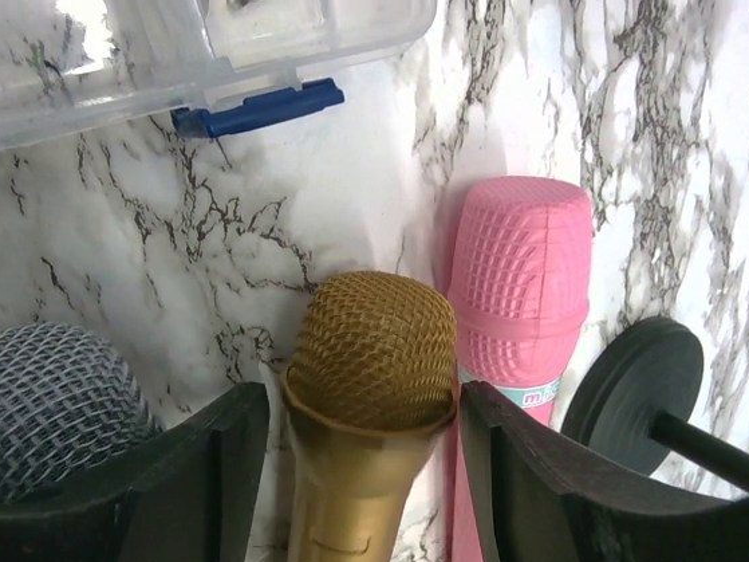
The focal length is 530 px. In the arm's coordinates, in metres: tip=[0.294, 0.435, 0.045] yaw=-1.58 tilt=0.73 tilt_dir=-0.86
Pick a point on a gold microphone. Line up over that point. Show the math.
Gold microphone: at (369, 380)
Going straight down, the gripper lands at: (364, 392)
Offset right in the image ~ -0.007 m
Offset up in the image ~ 0.013 m
Image right, in the arm's axes = (cos(yaw), sin(yaw)) = (cos(-1.58), sin(-1.58)) = (-0.009, -1.000)
Image up, in the arm's axes = (-sin(yaw), cos(yaw)) = (1.000, -0.009)
Move = offset right * image right + offset up * image up = -0.007 * (-0.009, -1.000) + 0.013 * (1.000, -0.009) = (0.013, 0.007) m
Goal = tip + move = (0.294, 0.435) + (0.013, 0.007) = (0.307, 0.442) m
Distance to move = sqrt(0.013**2 + 0.007**2) = 0.015 m
Lined up before moving (within 0.02 m)? 0.015 < 0.02, so yes
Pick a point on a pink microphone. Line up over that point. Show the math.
Pink microphone: at (520, 276)
Going straight down, the gripper lands at: (364, 392)
Offset right in the image ~ 0.044 m
Offset up in the image ~ 0.030 m
Image right, in the arm's axes = (cos(yaw), sin(yaw)) = (cos(-1.58), sin(-1.58)) = (-0.009, -1.000)
Image up, in the arm's axes = (-sin(yaw), cos(yaw)) = (1.000, -0.009)
Move = offset right * image right + offset up * image up = 0.044 * (-0.009, -1.000) + 0.030 * (1.000, -0.009) = (0.030, -0.044) m
Goal = tip + move = (0.294, 0.435) + (0.030, -0.044) = (0.324, 0.391) m
Distance to move = sqrt(0.030**2 + (-0.044)**2) = 0.053 m
Lined up before moving (within 0.02 m)? 0.053 >= 0.02, so no
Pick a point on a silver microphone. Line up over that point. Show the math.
Silver microphone: at (50, 404)
Going straight down, the gripper lands at: (364, 392)
Offset right in the image ~ -0.071 m
Offset up in the image ~ 0.029 m, after correcting for the viewing angle (in raw pixels, the point is below the landing spot)
Image right, in the arm's axes = (cos(yaw), sin(yaw)) = (cos(-1.58), sin(-1.58)) = (-0.009, -1.000)
Image up, in the arm's axes = (-sin(yaw), cos(yaw)) = (1.000, -0.009)
Move = offset right * image right + offset up * image up = -0.071 * (-0.009, -1.000) + 0.029 * (1.000, -0.009) = (0.030, 0.071) m
Goal = tip + move = (0.294, 0.435) + (0.030, 0.071) = (0.324, 0.506) m
Distance to move = sqrt(0.030**2 + 0.071**2) = 0.077 m
Lined up before moving (within 0.02 m)? 0.077 >= 0.02, so no
